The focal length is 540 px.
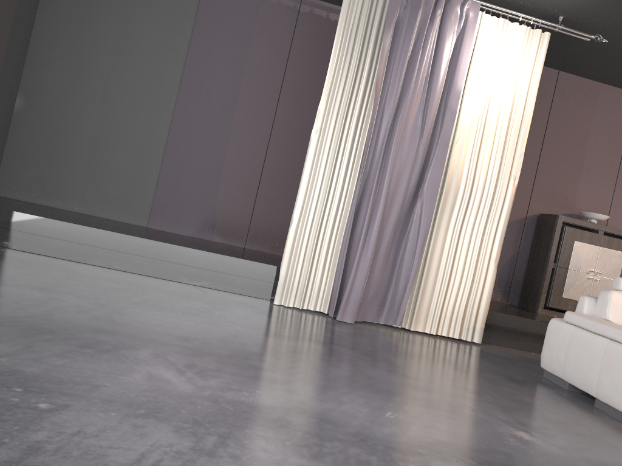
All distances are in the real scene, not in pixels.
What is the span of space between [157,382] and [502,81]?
3889 millimetres

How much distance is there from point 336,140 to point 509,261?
9.14 feet

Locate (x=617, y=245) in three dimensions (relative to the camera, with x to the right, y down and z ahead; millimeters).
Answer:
(3292, 419, 5779)

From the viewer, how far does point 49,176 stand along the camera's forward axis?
17.3 feet

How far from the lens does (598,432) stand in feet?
9.55

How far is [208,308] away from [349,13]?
105 inches

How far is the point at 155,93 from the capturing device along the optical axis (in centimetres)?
542

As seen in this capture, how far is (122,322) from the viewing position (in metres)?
2.93

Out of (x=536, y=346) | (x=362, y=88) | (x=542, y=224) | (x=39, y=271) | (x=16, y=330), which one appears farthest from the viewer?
(x=542, y=224)

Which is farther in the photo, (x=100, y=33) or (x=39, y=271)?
(x=100, y=33)

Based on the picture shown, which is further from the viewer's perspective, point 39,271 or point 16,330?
point 39,271

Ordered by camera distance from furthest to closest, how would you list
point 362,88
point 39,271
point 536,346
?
1. point 536,346
2. point 362,88
3. point 39,271

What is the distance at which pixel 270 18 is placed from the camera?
555cm

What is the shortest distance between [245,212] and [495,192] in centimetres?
246

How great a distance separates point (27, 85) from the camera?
5.23 meters

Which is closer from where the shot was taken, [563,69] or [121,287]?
[121,287]

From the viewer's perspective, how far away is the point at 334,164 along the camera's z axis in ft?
14.8

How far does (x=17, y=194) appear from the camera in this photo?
524cm

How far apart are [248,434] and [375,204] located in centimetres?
276

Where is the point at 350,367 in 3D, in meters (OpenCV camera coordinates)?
(0.22, 0.92, 3.08)

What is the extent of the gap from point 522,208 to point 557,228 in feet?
1.56

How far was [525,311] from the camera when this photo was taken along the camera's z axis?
5.65m

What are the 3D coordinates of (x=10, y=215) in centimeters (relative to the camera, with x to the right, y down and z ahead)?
(-239, 7, 428)
